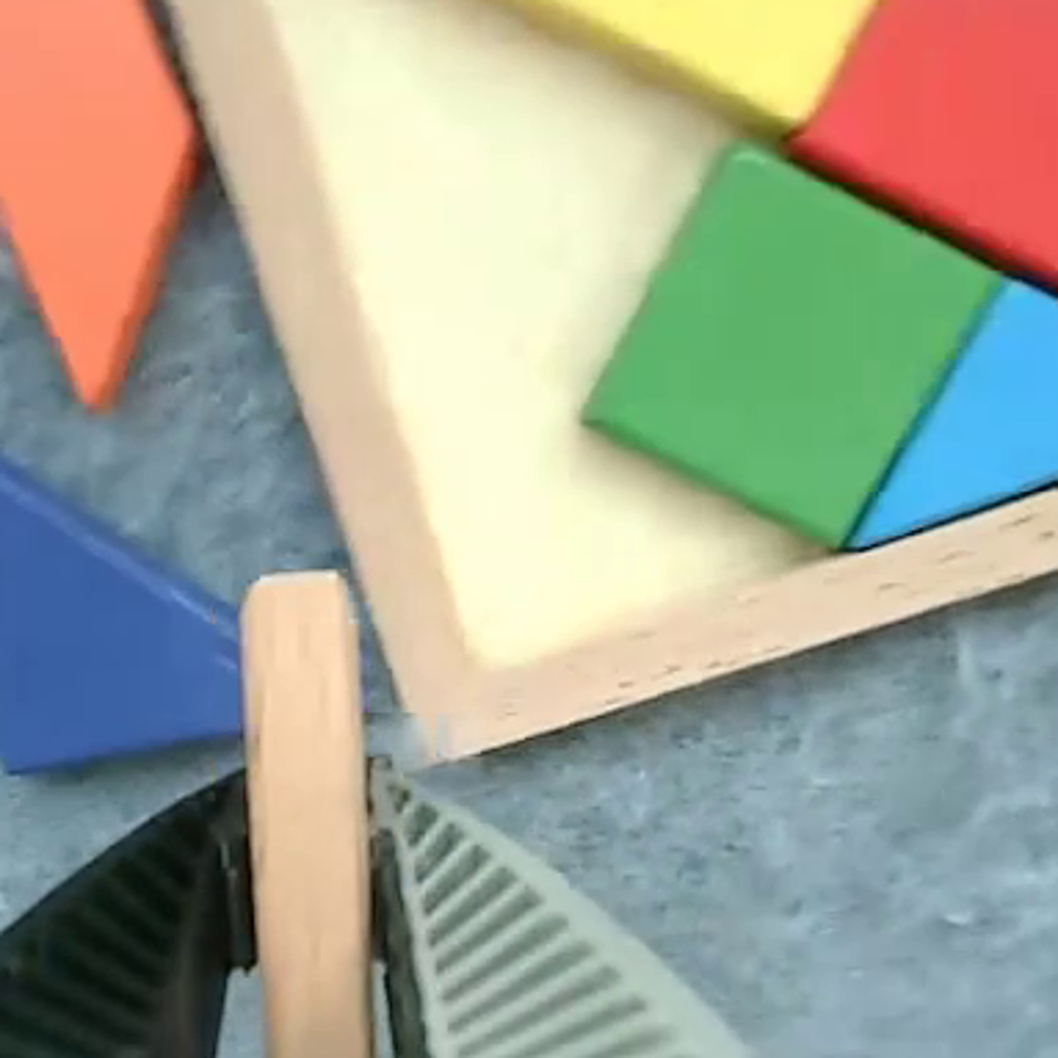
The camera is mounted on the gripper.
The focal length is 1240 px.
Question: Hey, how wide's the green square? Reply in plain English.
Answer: The green square: about 3.4 cm.

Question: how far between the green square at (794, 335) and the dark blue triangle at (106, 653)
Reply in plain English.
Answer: About 9.3 cm.

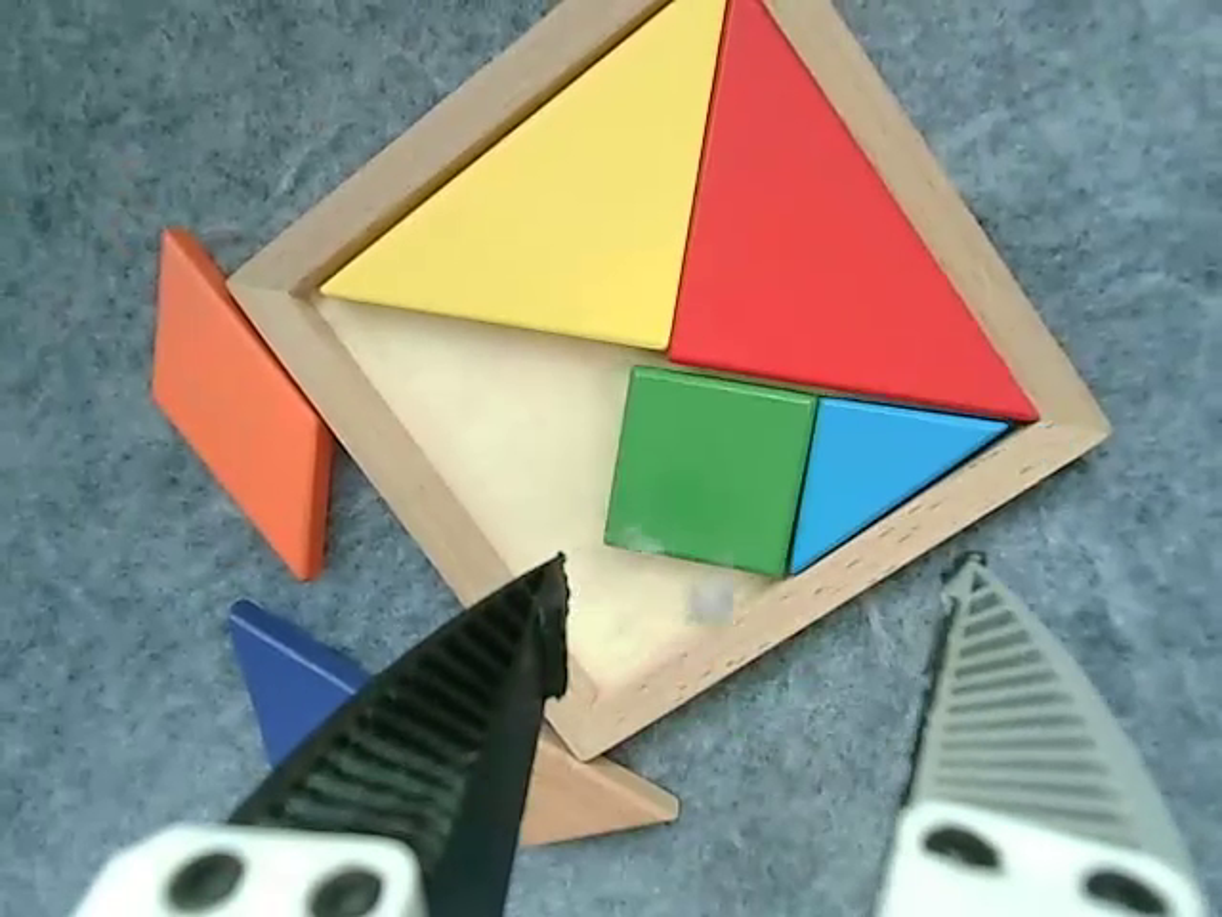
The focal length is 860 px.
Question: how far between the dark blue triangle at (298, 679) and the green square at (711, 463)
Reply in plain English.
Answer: About 9.7 cm.

